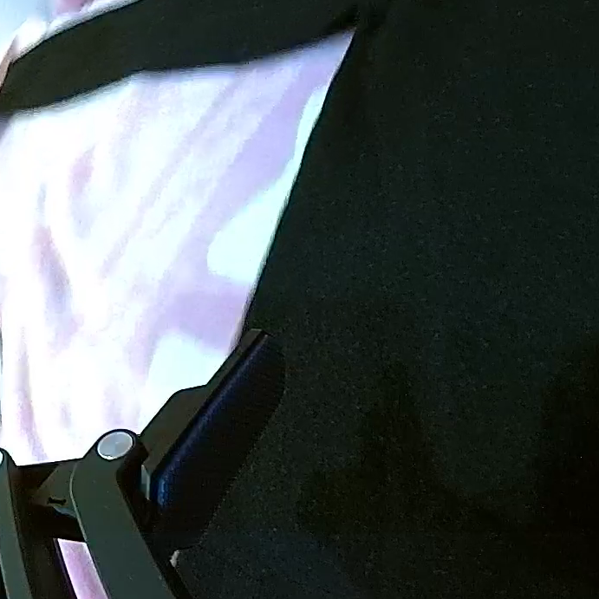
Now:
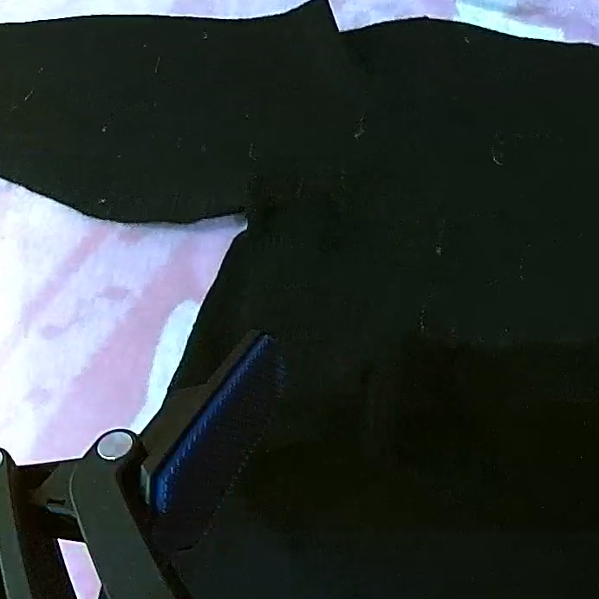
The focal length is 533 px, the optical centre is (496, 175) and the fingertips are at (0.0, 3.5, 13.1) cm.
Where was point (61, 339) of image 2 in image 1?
[218, 144]
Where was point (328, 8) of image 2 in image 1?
out of view
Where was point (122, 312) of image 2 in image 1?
[268, 110]
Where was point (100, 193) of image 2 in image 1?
[239, 52]
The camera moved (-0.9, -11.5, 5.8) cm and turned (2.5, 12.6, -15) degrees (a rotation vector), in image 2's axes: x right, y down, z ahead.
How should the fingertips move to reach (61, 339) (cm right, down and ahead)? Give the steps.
In image 1: (218, 144)
Lens distortion: too large to triangulate
Depth ≈ 15.2 cm
Right of the camera ≈ -17.4 cm
Down from the camera ≈ 6.6 cm
Offset = (right, down, depth) - fingertips = (-17.4, 6.6, 15.2) - (0.0, 3.5, 13.1) = (-17.4, 3.1, 2.1) cm
Between the fingers? no
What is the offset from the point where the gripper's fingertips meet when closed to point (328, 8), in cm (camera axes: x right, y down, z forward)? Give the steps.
In image 1: out of view, so can't triangulate
Depth ≈ 27.8 cm
Right of the camera ≈ -9.4 cm
Down from the camera ≈ -9.4 cm
Offset = (right, down, depth) - fingertips = (-9.4, -9.4, 27.8) - (0.0, 3.5, 13.1) = (-9.4, -12.9, 14.7) cm
Between the fingers? no
